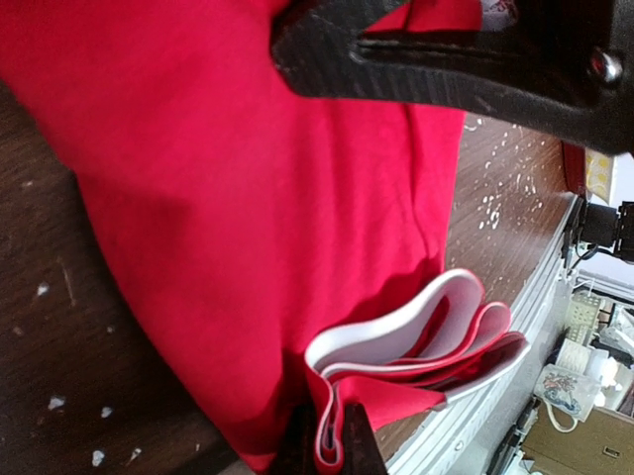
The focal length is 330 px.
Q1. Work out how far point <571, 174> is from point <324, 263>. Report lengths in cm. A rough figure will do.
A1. 36cm

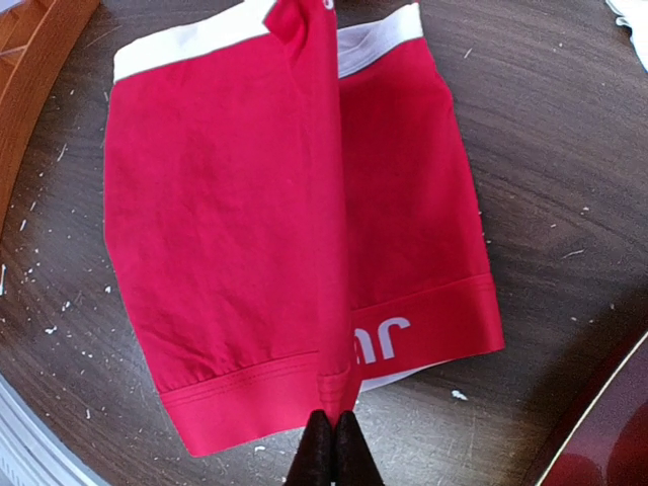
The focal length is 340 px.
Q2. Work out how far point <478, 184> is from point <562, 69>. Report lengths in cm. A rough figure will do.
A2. 10cm

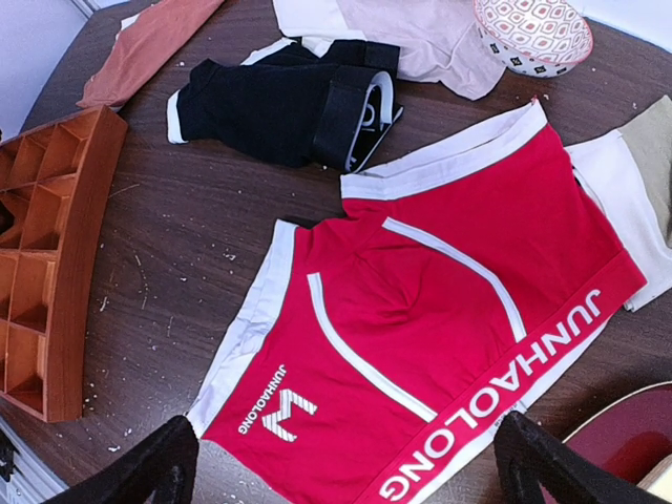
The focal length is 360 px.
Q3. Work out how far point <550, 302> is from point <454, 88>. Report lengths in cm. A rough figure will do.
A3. 21cm

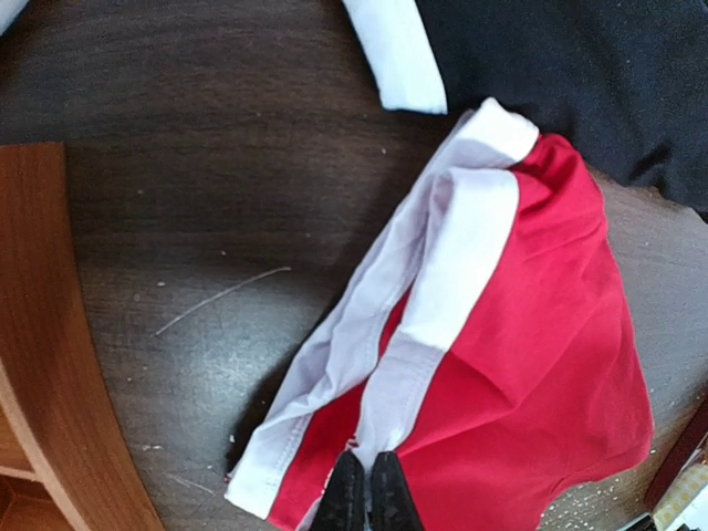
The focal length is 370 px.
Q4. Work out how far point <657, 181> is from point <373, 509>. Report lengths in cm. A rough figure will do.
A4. 17cm

